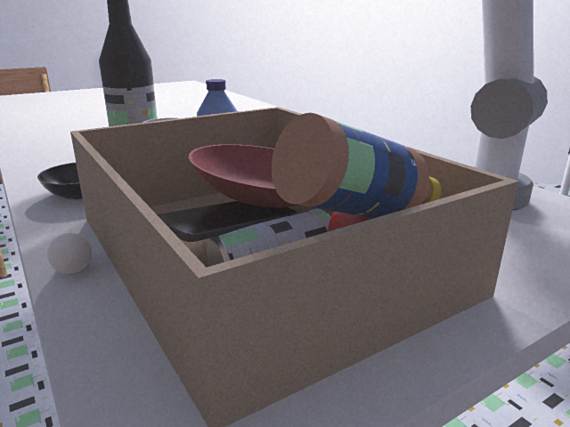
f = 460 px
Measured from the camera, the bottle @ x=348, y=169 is 32.6 cm away.
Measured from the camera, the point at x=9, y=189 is 72.1 cm away.
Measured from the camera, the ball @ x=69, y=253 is 46.8 cm away.
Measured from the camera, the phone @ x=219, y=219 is 47.5 cm away.
